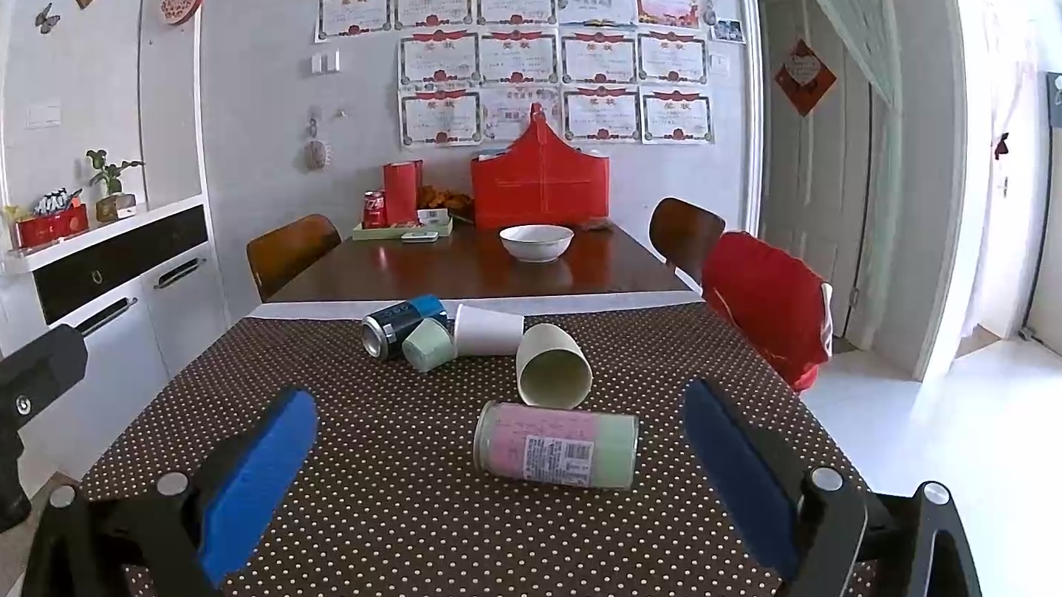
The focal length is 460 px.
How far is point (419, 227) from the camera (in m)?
1.345
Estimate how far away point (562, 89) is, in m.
1.494
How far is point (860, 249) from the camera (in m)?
1.839
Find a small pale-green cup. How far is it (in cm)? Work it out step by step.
Position in the image: (428, 345)
Opposite edges: (413, 330), (446, 363)
Span in pixels = √((446 - 413)² + (363 - 330)²) = 47 px
Physical span ≈ 6.0 cm
Distance from the camera = focal length × physical span / span in pixels = 460 × 6.0 / 47 = 58.7 cm
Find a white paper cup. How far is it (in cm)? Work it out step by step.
Position in the image: (489, 330)
Opposite edges: (489, 310), (489, 356)
Span in pixels = 356 - 310 = 46 px
Physical span ≈ 6.1 cm
Distance from the camera = focal length × physical span / span in pixels = 460 × 6.1 / 46 = 61.0 cm
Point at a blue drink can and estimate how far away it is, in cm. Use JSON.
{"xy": [399, 325], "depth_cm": 60.6}
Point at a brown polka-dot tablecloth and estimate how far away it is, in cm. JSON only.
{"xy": [425, 541], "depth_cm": 31.5}
